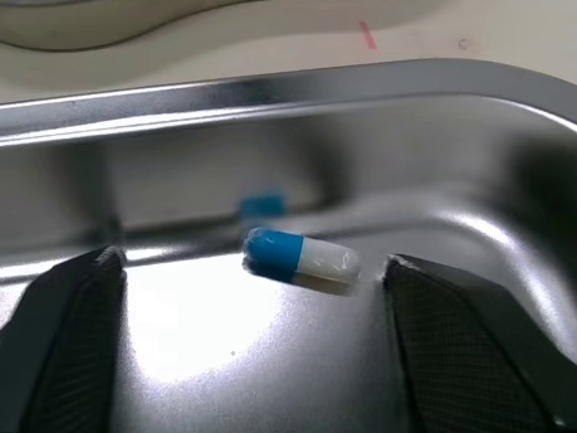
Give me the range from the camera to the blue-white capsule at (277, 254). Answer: 10 centimeters
